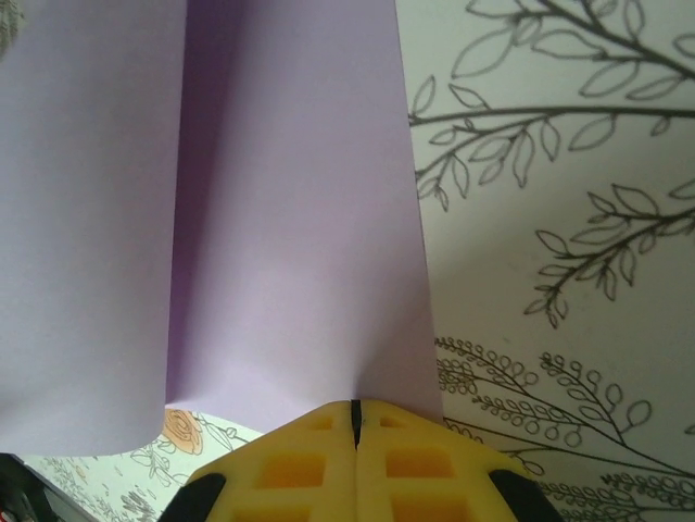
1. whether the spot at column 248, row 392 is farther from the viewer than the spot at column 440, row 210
yes
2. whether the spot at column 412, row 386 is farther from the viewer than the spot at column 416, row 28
yes
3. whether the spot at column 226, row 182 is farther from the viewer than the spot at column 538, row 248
yes
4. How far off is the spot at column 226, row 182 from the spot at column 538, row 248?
~6.4 cm
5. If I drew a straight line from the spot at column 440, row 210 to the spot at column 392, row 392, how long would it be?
~4.0 cm
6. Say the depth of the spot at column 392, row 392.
~8.7 cm
